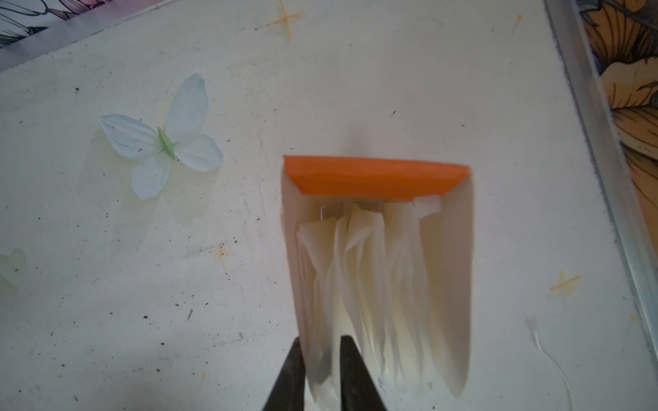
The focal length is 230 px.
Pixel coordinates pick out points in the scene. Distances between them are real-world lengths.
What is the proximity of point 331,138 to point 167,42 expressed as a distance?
0.173 meters

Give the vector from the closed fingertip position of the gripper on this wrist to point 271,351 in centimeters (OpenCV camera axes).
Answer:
(-4.3, 5.8, 10.6)

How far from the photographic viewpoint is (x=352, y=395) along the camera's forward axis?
6.4 centimetres

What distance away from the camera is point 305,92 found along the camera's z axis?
199 millimetres

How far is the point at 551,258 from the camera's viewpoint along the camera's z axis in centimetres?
18.3

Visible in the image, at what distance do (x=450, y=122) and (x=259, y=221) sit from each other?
17.9 centimetres

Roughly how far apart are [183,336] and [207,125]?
177 millimetres

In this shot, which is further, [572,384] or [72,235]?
[72,235]

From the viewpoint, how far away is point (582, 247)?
0.596 feet

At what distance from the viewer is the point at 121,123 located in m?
0.213

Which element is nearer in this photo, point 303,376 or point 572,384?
point 303,376

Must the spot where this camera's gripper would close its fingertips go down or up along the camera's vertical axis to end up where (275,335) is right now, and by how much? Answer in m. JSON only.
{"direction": "down", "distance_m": 0.045}

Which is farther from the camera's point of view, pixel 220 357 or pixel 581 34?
pixel 581 34

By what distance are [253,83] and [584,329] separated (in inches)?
13.01

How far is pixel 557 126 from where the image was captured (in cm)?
18.4

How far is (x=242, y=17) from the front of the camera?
0.204m

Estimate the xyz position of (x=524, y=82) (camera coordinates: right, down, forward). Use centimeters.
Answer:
(16.3, -10.2, 18.6)

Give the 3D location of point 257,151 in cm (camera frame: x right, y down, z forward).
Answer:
(-5.7, -5.4, 20.2)

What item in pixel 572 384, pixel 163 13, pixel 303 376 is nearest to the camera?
pixel 303 376

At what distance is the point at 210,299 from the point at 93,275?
115mm

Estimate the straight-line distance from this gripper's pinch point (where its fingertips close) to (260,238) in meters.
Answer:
0.124

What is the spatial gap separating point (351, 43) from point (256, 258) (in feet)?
0.629

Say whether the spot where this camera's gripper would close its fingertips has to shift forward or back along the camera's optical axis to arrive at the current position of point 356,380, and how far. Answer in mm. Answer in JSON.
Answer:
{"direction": "back", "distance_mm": 25}

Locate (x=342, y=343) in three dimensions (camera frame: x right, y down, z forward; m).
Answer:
(0.007, 0.045, 0.088)

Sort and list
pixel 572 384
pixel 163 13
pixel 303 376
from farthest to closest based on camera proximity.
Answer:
1. pixel 163 13
2. pixel 572 384
3. pixel 303 376

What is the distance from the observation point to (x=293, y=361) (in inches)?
3.08

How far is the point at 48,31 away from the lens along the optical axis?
232 millimetres
